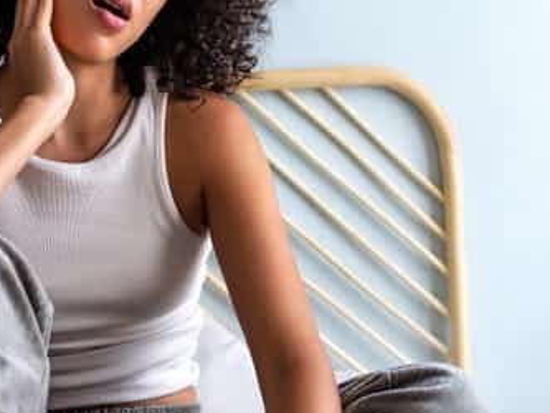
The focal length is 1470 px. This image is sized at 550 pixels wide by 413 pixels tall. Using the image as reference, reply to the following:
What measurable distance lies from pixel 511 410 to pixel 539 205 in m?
0.32

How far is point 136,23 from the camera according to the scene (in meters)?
1.48

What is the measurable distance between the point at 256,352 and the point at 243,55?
0.39 metres

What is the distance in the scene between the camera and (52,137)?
153 centimetres

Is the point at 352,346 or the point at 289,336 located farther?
the point at 352,346

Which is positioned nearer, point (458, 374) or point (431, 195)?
point (458, 374)

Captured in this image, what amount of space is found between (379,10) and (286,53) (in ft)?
0.52

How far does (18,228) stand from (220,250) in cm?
20

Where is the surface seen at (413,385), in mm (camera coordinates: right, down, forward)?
(118, 153, 1272)

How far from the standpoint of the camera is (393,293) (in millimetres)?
2283

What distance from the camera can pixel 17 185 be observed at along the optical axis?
58.5 inches

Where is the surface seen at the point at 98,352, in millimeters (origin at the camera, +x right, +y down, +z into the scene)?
(-178, 147, 1492)

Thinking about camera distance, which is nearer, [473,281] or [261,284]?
[261,284]

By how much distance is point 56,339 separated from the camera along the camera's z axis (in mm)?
1492

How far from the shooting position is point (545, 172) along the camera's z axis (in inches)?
90.1

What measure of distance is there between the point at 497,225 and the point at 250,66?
733 mm

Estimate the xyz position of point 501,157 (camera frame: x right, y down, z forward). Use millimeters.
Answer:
(350, -76, 2287)

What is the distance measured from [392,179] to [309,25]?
0.27 m

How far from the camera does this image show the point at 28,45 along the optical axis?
146 centimetres

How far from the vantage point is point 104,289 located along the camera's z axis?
1484 mm

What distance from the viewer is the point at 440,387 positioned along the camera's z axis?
1.25 metres
